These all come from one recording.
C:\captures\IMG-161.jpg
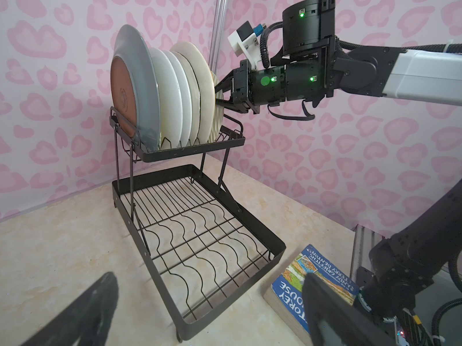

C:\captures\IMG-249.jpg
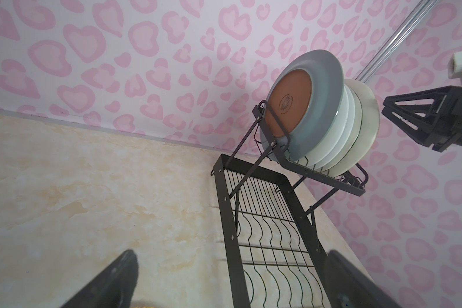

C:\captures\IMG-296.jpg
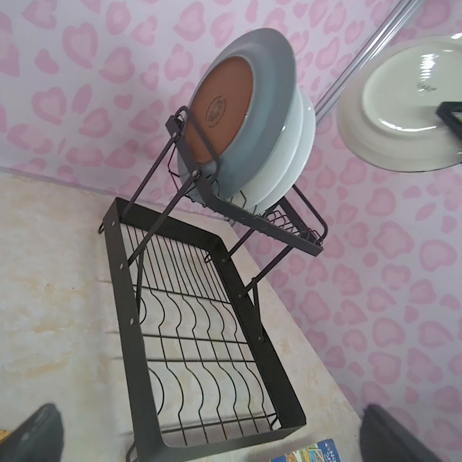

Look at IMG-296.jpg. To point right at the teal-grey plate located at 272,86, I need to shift 7.8 cm right and 7.3 cm up.
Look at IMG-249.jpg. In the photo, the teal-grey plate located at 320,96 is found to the right of the gripper.
